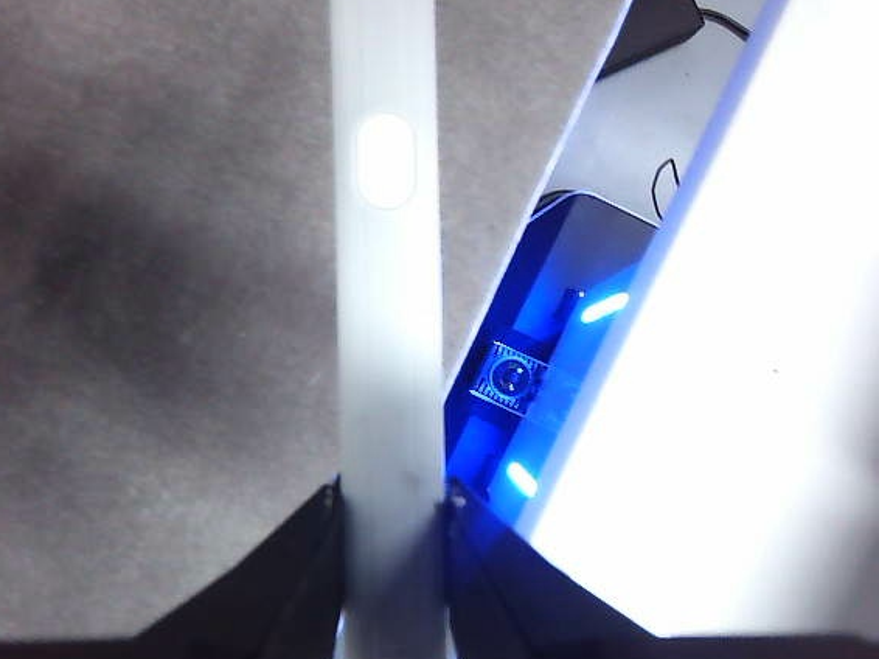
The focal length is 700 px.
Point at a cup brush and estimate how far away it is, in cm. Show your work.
Position in the image: (384, 299)
Edges: (339, 359), (439, 358)
Size in the image = √((439 - 339)² + (359 - 358)²) = 100 px
Actual size ≈ 1.7 cm
Distance from the camera = focal length × actual size / size in the image = 700 × 1.7 / 100 = 11.9 cm
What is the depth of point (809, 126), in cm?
25.9
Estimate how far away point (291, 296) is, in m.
0.243
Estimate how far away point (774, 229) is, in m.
0.256
